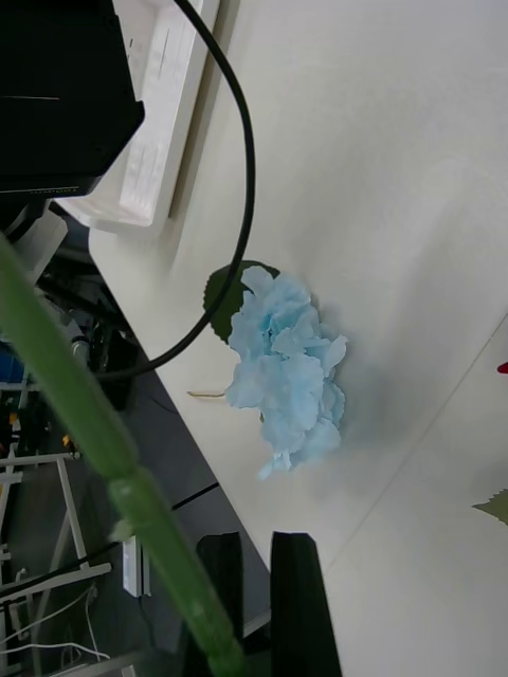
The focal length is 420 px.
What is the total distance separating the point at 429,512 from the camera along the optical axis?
0.899 feet

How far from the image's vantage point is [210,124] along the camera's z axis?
54.3 centimetres

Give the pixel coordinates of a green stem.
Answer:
(95, 424)

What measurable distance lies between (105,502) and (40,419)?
6.353 ft

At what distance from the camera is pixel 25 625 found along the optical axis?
143.30 inches

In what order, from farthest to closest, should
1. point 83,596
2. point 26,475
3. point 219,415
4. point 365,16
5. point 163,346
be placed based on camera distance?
1. point 26,475
2. point 83,596
3. point 163,346
4. point 219,415
5. point 365,16

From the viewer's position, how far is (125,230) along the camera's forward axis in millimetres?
572

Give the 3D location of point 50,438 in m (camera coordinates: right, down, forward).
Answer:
(-1.878, 0.935, 3.920)

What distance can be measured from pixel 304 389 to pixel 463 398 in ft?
0.333

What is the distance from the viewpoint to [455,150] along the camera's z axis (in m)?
0.275

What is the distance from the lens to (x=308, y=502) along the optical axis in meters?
0.362

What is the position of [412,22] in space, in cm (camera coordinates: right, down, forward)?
(12.3, -23.8, 30.9)

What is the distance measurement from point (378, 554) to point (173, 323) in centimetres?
39.6

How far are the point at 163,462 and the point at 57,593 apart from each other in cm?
215.2

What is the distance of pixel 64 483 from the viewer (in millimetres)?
2985

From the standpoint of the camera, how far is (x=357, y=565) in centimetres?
31.6

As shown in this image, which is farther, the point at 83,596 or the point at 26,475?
the point at 26,475

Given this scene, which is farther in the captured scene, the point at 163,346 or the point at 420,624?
the point at 163,346
